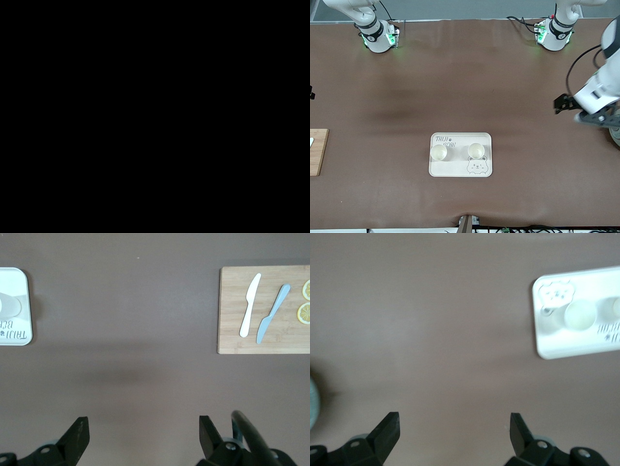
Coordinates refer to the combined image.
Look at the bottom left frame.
distance from the spot at pixel (x=20, y=285) to the wooden cutting board @ (x=264, y=311)? No need to be exact.
69 centimetres
What distance separates the wooden cutting board @ (x=264, y=311) from the camera? No need to be exact.
52 centimetres
Tell me the distance between the spot at pixel (x=296, y=293) and the spot at pixel (x=248, y=289). No need to be exact.
13 centimetres
how far is it the spot at pixel (x=123, y=306) to the spot at pixel (x=93, y=289)
No need to be exact.
10 centimetres
